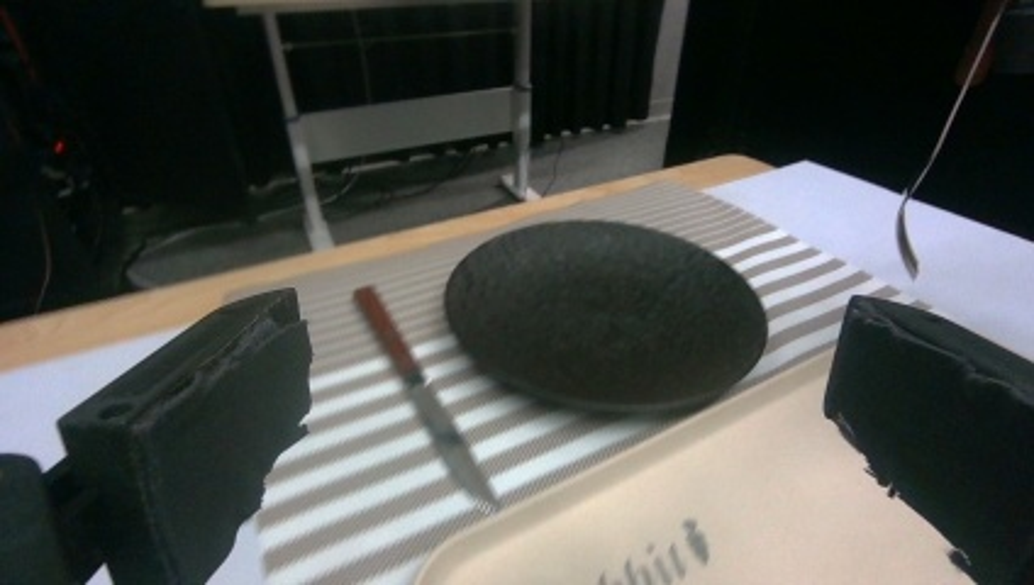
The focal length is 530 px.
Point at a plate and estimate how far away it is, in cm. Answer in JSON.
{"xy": [603, 313], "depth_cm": 36.1}
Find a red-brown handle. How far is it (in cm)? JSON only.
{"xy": [386, 330], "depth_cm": 34.3}
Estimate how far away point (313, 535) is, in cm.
23.7
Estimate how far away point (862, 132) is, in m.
1.119
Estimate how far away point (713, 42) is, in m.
1.407
